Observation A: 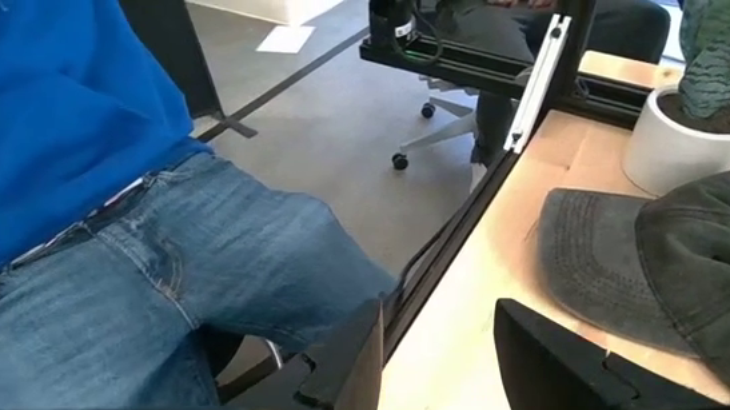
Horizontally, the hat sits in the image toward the right.
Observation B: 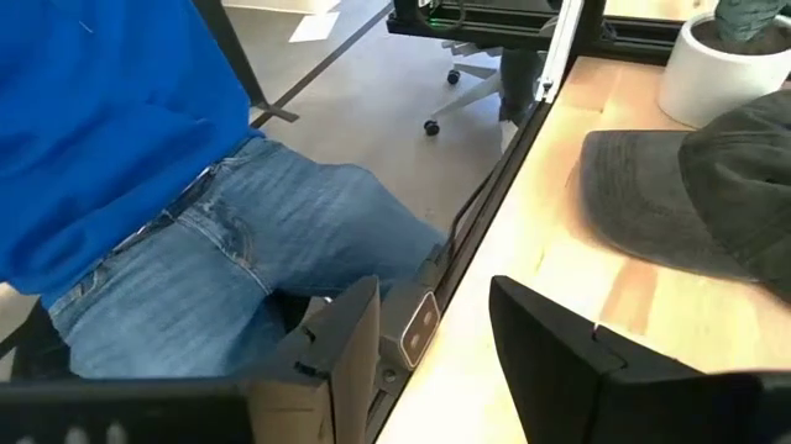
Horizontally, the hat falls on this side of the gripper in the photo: right
